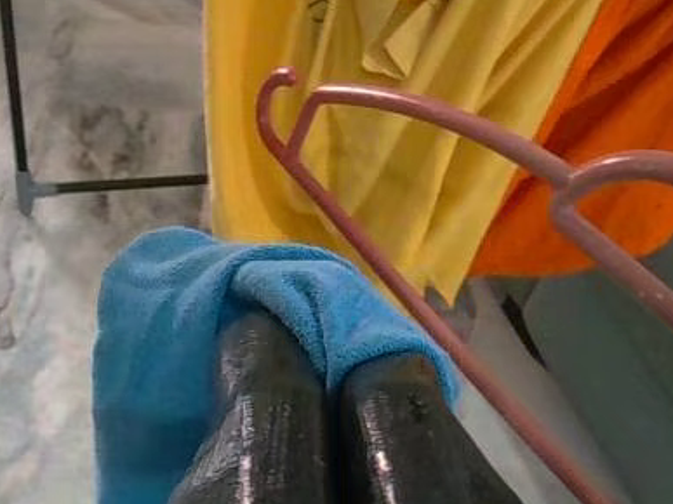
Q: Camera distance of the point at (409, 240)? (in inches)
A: Depth: 26.2 inches.
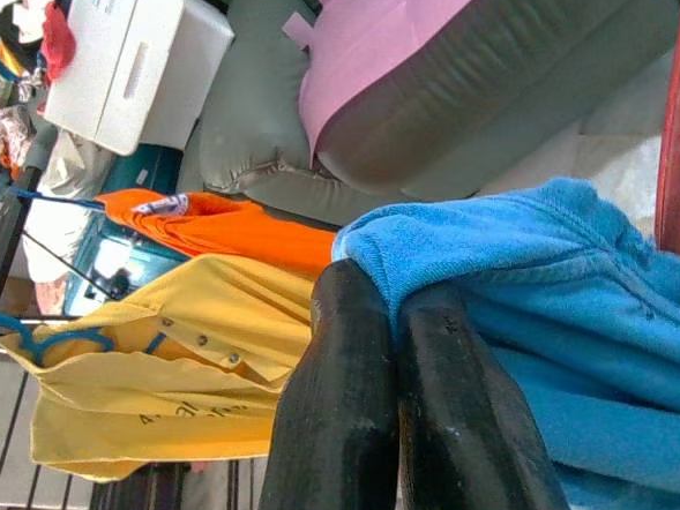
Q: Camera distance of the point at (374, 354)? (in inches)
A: Depth: 2.6 inches.
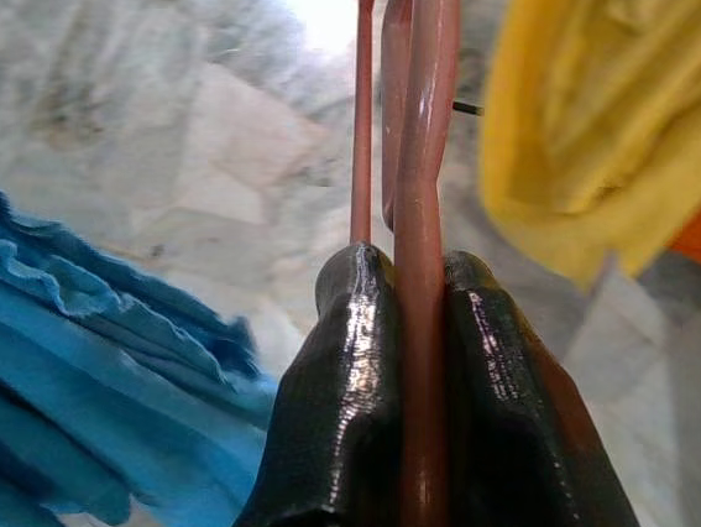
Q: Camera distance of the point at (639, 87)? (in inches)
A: Depth: 16.9 inches.
